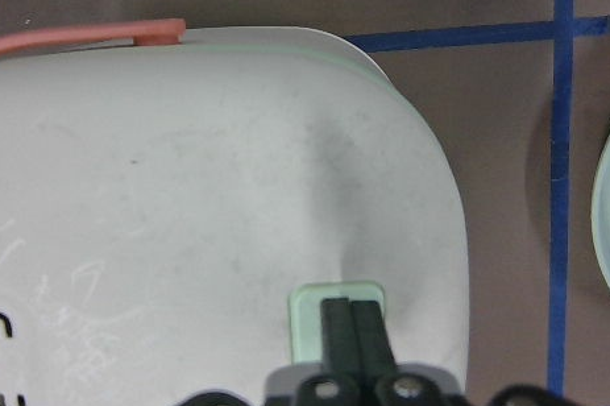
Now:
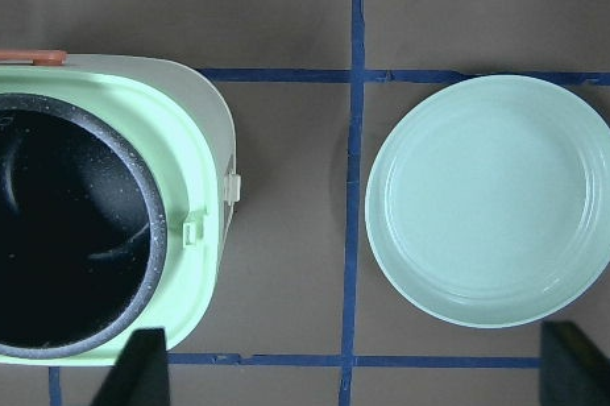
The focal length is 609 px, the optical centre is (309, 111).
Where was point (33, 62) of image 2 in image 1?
[135, 42]
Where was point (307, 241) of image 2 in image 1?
[497, 263]
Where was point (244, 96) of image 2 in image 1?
[402, 71]
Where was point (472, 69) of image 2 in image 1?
out of view
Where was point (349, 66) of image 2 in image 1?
[551, 15]
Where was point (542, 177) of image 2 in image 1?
out of view
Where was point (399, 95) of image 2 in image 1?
out of view
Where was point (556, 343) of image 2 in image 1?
on the gripper
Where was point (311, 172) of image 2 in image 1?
[500, 168]
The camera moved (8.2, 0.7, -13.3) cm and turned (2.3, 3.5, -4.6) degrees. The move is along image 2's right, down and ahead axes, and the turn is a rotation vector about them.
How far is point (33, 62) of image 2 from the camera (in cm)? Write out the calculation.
Same point in image 1: (135, 42)
Lens distortion: small
With the camera's turn undone = (135, 42) rotated by (-2.3, -3.5, 4.6) degrees = (100, 50)
Disparity in x = 100 - 33 = 67 px
Pixels from centre = 100 - 309 = -209 px
Depth = (focal length · move right - pixels from centre · move ahead) / disparity = (609 · 8.2 - (-209) · (-13.3)) / 67 = (4993.8 - 2779.7) / 67 = 2214.1 / 67 = 33.0 cm
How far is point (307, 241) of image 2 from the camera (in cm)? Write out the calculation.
Same point in image 1: (497, 263)
Lens distortion: small
With the camera's turn undone = (497, 263) rotated by (-2.3, -3.5, 4.6) degrees = (445, 300)
Disparity in x = 445 - 307 = 138 px
Pixels from centre = 445 - 309 = 136 px
Depth = (focal length · move right - pixels from centre · move ahead) / disparity = (609 · 8.2 - 136 · (-13.3)) / 138 = (4993.8 - (-1808.8)) / 138 = 6802.6 / 138 = 49.3 cm
